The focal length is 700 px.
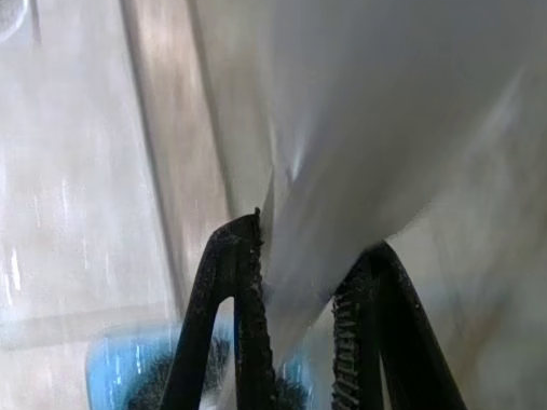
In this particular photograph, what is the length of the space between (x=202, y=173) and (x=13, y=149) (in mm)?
144

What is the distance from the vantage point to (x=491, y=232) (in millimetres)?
562

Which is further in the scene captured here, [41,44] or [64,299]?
[41,44]

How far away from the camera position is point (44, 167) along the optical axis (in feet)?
1.669

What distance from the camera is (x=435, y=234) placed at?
21.49 inches

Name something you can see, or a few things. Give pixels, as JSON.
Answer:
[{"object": "brush", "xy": [355, 106]}]

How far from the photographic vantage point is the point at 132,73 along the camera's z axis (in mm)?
555

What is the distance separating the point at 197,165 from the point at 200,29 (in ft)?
0.362

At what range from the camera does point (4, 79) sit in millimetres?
528

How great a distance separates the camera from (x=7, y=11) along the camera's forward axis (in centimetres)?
55.0

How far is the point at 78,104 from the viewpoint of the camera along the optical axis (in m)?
0.535

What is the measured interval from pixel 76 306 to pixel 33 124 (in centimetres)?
14.4

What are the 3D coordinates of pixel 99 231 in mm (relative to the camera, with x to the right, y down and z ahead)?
(-128, 19, 501)

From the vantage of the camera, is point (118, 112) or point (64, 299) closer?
point (64, 299)

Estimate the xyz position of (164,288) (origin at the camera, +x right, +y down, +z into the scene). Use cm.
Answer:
(-8.0, 6.1, 49.8)

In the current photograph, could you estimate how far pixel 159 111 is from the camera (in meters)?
0.502

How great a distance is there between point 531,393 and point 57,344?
0.349 m

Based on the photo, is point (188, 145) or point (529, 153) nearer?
point (188, 145)
